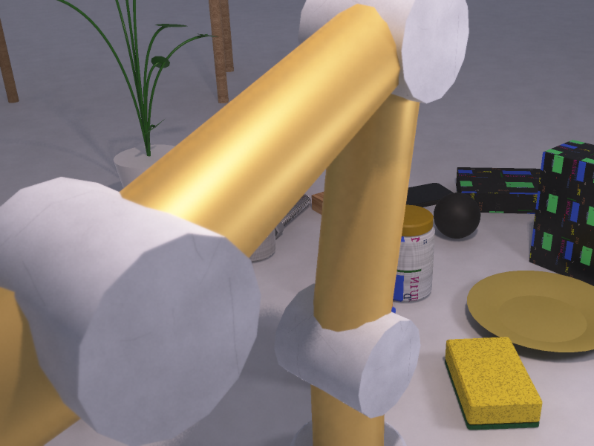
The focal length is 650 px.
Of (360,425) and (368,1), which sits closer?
(368,1)

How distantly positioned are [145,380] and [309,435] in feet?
1.223

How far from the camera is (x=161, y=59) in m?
0.988

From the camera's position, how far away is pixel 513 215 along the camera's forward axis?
3.336ft

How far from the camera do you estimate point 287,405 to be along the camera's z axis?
2.113 ft

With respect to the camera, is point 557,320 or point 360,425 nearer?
point 360,425

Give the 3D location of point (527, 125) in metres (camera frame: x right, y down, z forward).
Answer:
(0.504, -0.212, 1.423)

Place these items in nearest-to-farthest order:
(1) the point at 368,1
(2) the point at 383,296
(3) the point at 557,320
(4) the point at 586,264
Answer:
(1) the point at 368,1 < (2) the point at 383,296 < (3) the point at 557,320 < (4) the point at 586,264

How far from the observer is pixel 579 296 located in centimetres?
78.0

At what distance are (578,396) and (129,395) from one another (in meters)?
0.553

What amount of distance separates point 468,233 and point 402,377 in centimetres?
47.9

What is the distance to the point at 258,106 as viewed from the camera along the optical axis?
29.9cm

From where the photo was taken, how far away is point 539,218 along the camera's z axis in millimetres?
847

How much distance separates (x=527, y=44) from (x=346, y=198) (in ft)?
6.714

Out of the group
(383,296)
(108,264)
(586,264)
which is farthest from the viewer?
(586,264)

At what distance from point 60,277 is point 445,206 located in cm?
77.4

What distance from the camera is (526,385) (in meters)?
0.610

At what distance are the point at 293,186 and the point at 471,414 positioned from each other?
391mm

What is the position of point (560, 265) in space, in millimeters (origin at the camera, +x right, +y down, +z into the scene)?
(342, 55, 843)

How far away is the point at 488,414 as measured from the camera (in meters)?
0.594

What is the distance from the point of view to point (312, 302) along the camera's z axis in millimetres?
491

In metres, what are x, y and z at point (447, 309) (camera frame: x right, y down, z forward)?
(0.182, 0.104, 0.786)

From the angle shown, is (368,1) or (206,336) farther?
(368,1)
